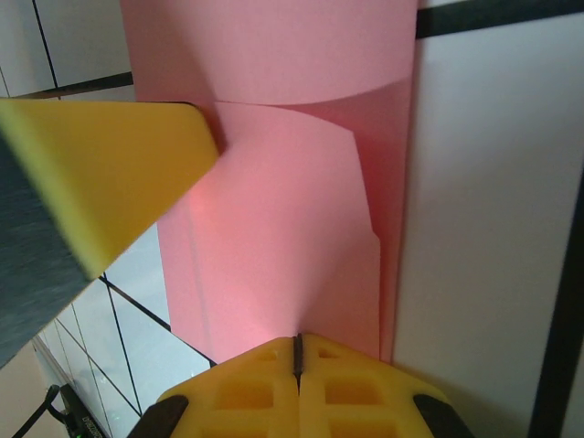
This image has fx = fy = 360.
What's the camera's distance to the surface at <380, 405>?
Around 6.1 centimetres
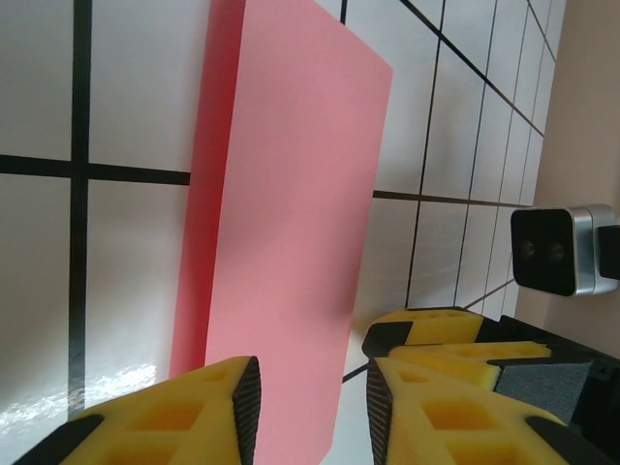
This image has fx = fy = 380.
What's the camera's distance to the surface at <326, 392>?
Around 18.6 centimetres
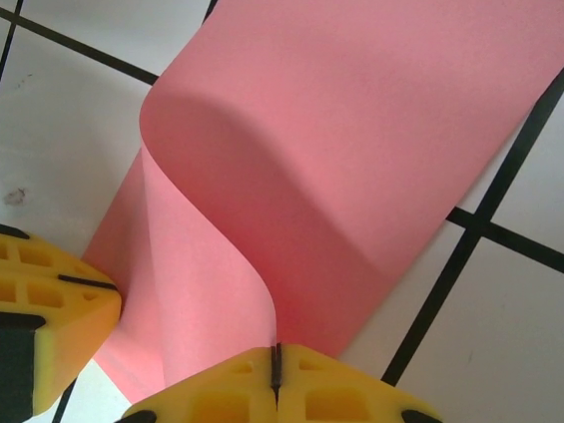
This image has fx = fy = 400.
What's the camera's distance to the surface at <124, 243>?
Around 14.2 centimetres
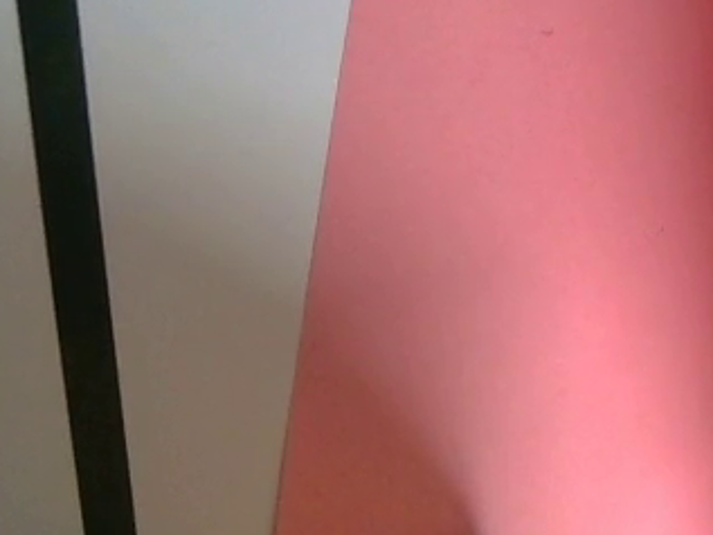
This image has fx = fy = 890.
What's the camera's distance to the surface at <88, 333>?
Around 7.1 centimetres
